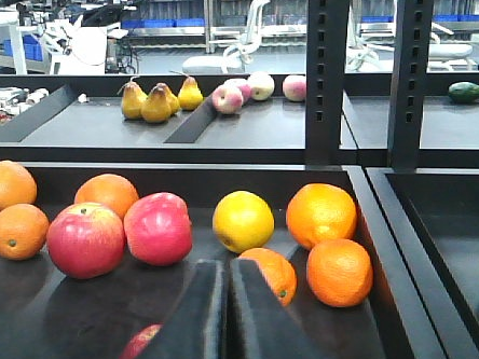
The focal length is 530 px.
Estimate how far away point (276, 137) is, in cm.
120.6
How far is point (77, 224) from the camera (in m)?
0.65
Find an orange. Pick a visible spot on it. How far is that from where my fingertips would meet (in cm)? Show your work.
Where the fingertips would meet: pixel (223, 300), depth ≈ 12.0 cm
Orange: pixel (338, 266), depth ≈ 57.4 cm
Ahead = object depth - fingertip depth = 57.4 - 12.0 = 45.4 cm
Right of the fingertips ≈ 12.4 cm
Down from the fingertips ≈ 7.6 cm
Distance = sqrt(ahead^2 + right^2 + down^2) = sqrt(45.4^2 + 12.4^2 + 7.6^2) = 47.7 cm
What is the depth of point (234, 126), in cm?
130.0
